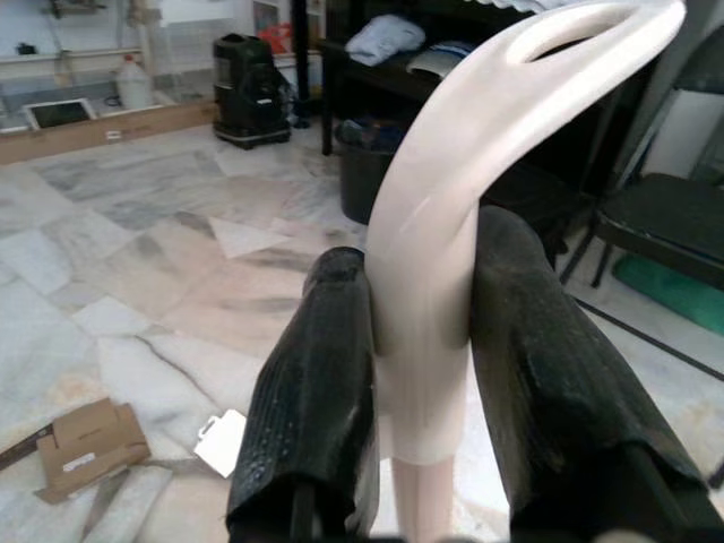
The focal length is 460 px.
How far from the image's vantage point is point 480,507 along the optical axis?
2.629 feet

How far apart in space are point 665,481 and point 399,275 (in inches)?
2.17

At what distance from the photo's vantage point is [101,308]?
1125mm

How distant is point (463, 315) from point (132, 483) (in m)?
0.88

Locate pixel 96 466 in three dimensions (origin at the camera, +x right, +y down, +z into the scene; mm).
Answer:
(-460, 345, 781)

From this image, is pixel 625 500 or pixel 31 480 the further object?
pixel 31 480

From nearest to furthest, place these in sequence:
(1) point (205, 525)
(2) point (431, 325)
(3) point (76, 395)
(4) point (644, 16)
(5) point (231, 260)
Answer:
1. (4) point (644, 16)
2. (2) point (431, 325)
3. (1) point (205, 525)
4. (3) point (76, 395)
5. (5) point (231, 260)

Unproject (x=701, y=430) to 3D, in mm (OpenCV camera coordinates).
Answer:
(722, 349, 971)

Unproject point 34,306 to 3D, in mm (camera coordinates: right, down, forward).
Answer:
(-814, 97, 1119)

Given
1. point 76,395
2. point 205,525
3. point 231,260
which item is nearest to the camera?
point 205,525

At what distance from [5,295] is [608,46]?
143.4 centimetres

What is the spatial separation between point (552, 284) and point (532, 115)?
0.03 metres

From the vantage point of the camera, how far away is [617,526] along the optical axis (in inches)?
2.99

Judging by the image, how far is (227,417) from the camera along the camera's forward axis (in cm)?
87.8

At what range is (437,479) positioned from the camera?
12.4 centimetres

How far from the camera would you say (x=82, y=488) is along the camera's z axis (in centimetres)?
77.6

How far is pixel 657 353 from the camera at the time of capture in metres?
1.15

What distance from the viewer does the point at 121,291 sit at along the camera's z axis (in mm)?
1178

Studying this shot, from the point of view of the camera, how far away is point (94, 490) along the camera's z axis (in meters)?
0.79

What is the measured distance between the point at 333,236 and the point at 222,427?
2.347ft

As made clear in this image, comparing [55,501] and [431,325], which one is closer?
[431,325]

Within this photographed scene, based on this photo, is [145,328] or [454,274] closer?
[454,274]
